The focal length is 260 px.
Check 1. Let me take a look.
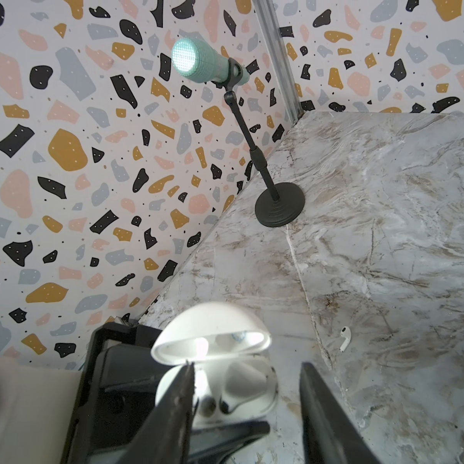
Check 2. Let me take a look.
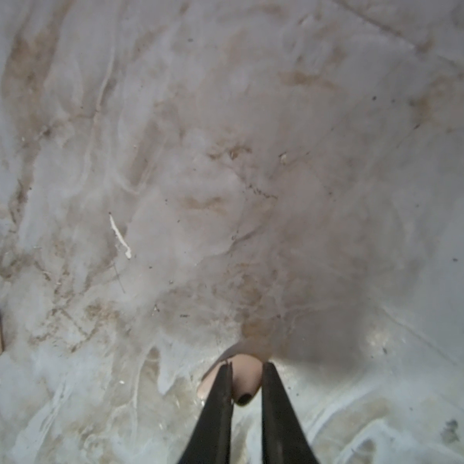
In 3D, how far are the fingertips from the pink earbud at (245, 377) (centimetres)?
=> 0.5 cm.
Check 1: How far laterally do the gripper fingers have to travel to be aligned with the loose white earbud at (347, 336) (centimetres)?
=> 14.6 cm right.
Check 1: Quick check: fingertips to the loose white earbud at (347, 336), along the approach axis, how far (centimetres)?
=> 20.5 cm.
